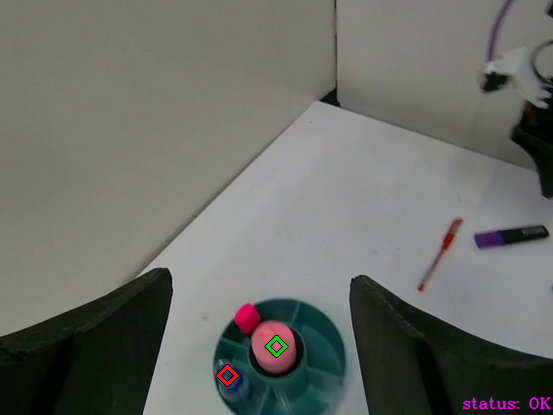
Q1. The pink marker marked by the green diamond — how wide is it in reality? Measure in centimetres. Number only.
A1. 4.5

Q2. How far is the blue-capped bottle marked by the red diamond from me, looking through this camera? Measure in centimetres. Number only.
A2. 36.3

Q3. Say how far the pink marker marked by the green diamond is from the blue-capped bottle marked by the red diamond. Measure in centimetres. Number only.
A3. 5.4

